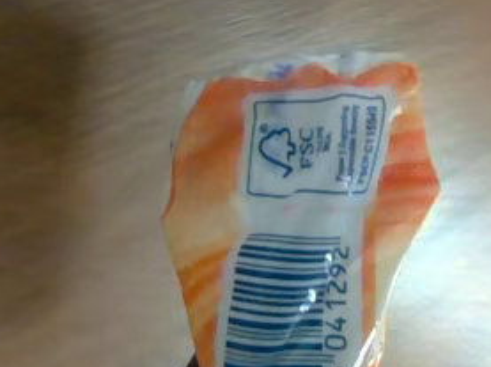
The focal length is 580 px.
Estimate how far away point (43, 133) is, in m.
0.114
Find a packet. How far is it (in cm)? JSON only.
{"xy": [305, 187], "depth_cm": 6.7}
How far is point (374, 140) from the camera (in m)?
0.070
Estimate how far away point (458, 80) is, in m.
0.190
